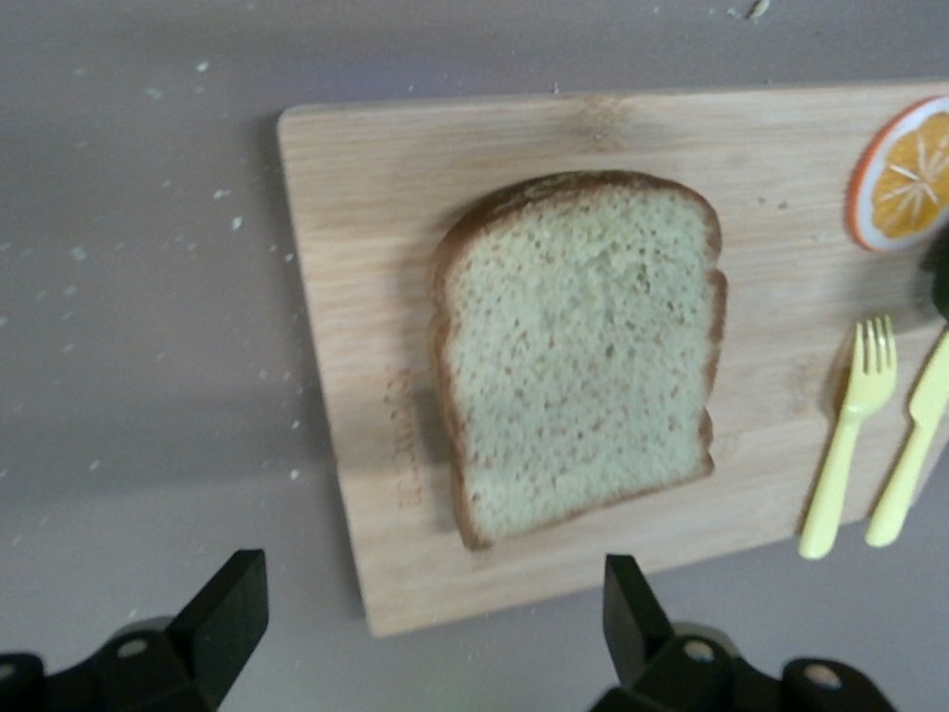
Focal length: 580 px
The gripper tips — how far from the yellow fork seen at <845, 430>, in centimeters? About 22.8 cm.
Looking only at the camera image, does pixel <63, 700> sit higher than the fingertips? No.
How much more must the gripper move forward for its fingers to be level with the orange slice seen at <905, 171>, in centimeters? Roughly 6.5 cm.
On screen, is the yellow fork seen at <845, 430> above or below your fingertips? In the image, the yellow fork seen at <845, 430> is above the fingertips.
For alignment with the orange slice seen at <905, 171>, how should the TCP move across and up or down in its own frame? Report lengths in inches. To center the orange slice seen at <905, 171> on the tool axis, the gripper moves 6.8 in right and 4.9 in up.
